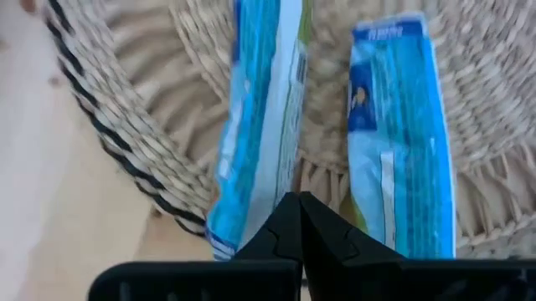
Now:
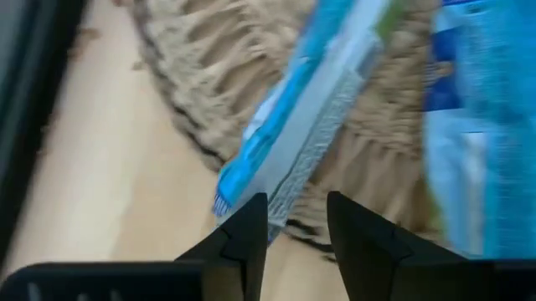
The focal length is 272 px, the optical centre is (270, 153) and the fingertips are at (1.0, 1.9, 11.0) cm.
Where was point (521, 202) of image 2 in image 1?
[422, 212]
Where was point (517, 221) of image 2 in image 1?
[420, 228]
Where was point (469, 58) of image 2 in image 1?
[378, 88]
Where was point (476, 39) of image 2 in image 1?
[383, 72]
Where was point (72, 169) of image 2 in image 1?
out of view
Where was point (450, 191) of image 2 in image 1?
[371, 203]
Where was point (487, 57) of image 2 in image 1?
[392, 88]
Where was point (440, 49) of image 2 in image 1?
[355, 79]
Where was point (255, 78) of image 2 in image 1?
[188, 100]
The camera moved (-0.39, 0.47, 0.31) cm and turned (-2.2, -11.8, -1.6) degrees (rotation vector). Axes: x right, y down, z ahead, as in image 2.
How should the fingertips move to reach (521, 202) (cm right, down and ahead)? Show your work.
Match in image 1: (422, 212)
Lens distortion: small, but the parallax is too slight for a reliable depth
Estimated depth: about 9.0 cm
Right of the camera: about 8.5 cm
Down from the camera: about 1.7 cm
Offset = (right, down, depth) - fingertips = (8.5, 1.7, 9.0) - (1.0, 1.9, 11.0) = (7.5, -0.2, -2.0) cm
Between the fingers? no
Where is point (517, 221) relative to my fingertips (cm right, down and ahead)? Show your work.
Match in image 1: (420, 228)
Lens distortion: small, but the parallax is too slight for a reliable depth
Estimated depth: about 9.1 cm
Right of the camera: about 8.4 cm
Down from the camera: about 2.3 cm
Offset = (right, down, depth) - fingertips = (8.4, 2.3, 9.1) - (1.0, 1.9, 11.0) = (7.4, 0.4, -1.9) cm
Between the fingers? no
